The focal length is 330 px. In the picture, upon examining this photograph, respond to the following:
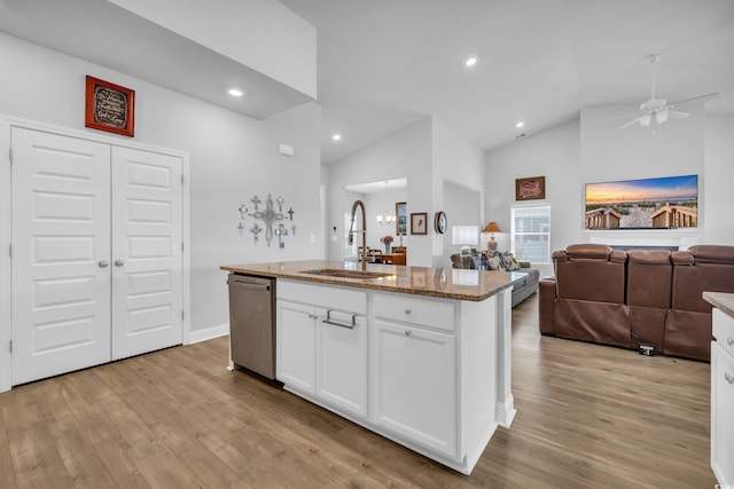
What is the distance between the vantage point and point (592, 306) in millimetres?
3486

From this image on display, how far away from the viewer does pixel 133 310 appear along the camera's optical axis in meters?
3.17

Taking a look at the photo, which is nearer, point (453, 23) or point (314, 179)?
point (453, 23)

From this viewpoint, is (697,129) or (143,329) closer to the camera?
(143,329)

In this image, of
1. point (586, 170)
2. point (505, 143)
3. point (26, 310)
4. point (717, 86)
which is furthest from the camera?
point (505, 143)

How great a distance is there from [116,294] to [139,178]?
3.67 feet

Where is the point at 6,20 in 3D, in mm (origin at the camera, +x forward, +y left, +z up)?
(2283, 2498, 1557)

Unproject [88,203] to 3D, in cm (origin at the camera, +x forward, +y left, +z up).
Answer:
(286, 241, 36)

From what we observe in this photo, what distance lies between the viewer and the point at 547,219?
795 centimetres

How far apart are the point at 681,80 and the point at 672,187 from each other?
189 cm

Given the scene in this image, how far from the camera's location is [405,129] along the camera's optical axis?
643 cm

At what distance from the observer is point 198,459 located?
170cm

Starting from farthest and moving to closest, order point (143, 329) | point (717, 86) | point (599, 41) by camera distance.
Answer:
point (717, 86) → point (599, 41) → point (143, 329)

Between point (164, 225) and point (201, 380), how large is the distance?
1.64 m

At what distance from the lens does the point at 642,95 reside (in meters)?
6.21

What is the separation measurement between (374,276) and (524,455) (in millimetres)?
1299

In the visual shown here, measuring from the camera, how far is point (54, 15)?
2211 millimetres

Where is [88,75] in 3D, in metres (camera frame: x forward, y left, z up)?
(2.83, 2.39, 1.46)

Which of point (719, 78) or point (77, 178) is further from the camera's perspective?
point (719, 78)

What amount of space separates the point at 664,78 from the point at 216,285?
7.53m

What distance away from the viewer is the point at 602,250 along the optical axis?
3.40m

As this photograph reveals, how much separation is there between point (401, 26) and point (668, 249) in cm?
643

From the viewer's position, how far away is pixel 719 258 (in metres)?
2.85
